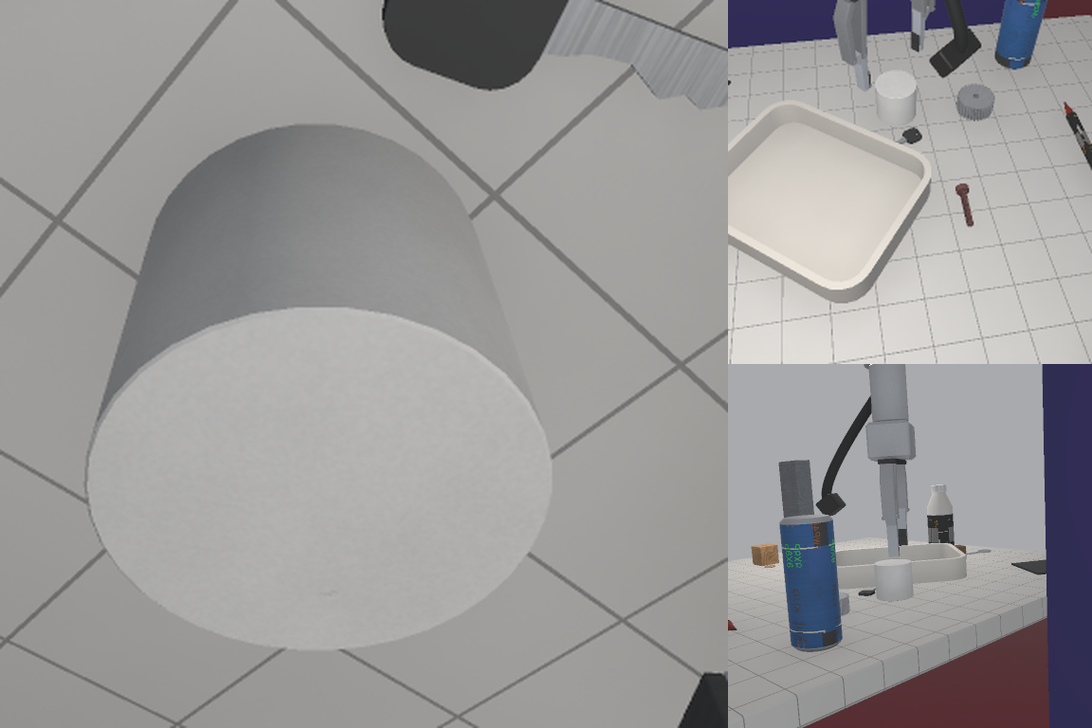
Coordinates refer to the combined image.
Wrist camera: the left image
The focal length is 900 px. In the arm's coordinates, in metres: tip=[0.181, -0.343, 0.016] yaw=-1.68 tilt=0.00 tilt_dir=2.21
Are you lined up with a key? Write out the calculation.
Key: pixel (563, 29)
Going straight down, the gripper lands at: (275, 569)
Gap right in the picture ≈ 0.035 m
Gap up in the picture ≈ 0.051 m
Picture right, in the arm's axes = (cos(yaw), sin(yaw)) = (cos(-1.68), sin(-1.68)) = (-0.109, -0.994)
Picture up, in the arm's axes = (-sin(yaw), cos(yaw)) = (0.994, -0.109)
Move = gap right × picture right + gap up × picture up = 0.035 × (-0.109, -0.994) + 0.051 × (0.994, -0.109) = (0.047, -0.040) m
Goal = tip + move = (0.181, -0.343) + (0.047, -0.040) = (0.228, -0.383) m
Distance to move = √(0.047² + (-0.040)²) = 0.062 m
Lined up (within 0.02 m)? 0.062 ≥ 0.02, so no
